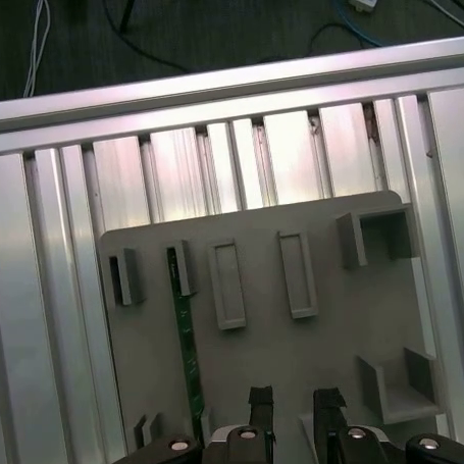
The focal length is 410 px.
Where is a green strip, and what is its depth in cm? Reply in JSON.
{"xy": [181, 301], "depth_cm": 25.2}
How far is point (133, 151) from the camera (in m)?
0.28
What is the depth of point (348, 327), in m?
0.27
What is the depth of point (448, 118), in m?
0.29
